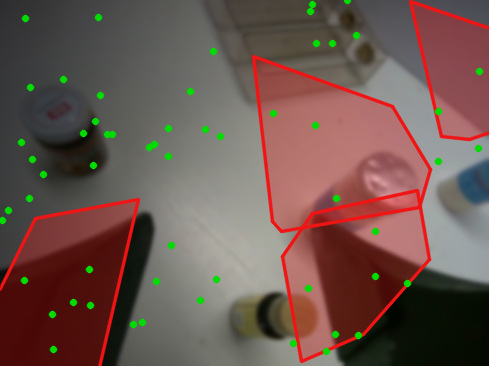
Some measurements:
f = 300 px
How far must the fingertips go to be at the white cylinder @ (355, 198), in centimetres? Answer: Close to 17.6 cm.
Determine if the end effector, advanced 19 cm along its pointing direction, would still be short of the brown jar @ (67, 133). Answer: No
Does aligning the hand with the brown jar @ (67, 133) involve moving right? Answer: No
